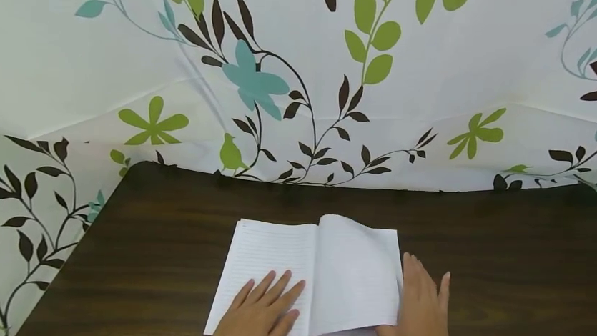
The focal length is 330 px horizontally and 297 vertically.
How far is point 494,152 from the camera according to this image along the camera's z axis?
55.4 centimetres

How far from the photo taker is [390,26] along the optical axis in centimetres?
35.5

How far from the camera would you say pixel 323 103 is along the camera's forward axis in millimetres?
442

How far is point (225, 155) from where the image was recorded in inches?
25.95

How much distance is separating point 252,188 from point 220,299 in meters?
0.270

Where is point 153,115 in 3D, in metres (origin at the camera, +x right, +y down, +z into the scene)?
(-0.217, -0.087, 0.535)

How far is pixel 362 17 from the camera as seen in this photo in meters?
0.351

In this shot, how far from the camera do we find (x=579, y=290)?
47.8cm

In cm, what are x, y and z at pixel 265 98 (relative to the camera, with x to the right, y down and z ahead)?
(-4.6, -11.0, 49.0)

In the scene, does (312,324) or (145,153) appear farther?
(145,153)

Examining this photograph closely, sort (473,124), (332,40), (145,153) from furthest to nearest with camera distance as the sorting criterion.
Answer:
(145,153) → (473,124) → (332,40)

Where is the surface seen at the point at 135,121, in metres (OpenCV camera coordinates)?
(-0.237, -0.074, 0.522)

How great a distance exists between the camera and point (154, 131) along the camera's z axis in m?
0.552

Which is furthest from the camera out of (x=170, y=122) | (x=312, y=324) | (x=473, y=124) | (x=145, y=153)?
(x=145, y=153)

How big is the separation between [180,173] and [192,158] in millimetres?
62

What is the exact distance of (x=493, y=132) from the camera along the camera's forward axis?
0.525m

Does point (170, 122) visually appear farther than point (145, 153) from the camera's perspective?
No

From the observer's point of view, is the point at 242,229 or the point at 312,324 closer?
the point at 312,324

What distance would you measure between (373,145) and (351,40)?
7.44 inches

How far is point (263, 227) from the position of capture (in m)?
0.579

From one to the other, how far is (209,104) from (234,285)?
0.332m

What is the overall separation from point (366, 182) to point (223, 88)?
31.7 centimetres

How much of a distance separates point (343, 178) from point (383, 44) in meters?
0.290
